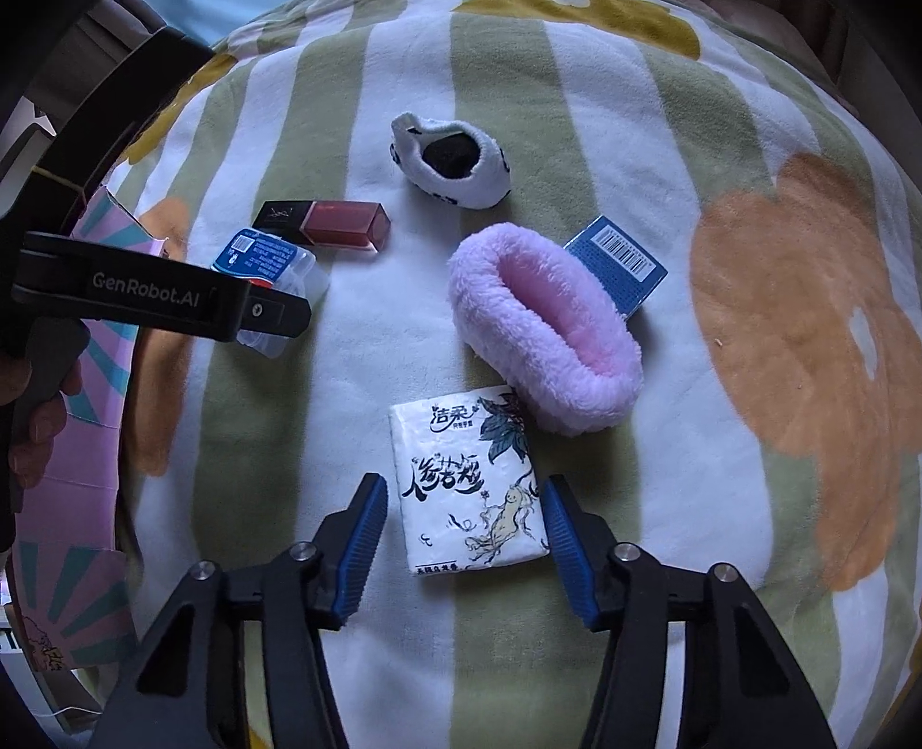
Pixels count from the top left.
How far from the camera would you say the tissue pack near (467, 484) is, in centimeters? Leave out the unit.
10.3

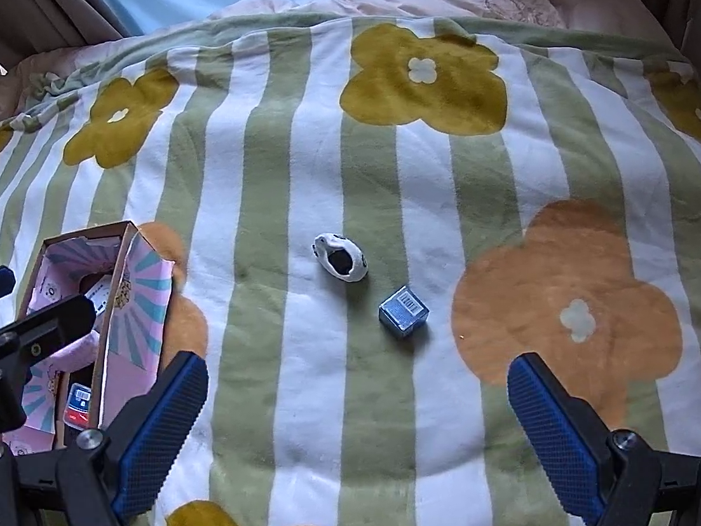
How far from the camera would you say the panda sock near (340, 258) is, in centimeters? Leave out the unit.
37.1

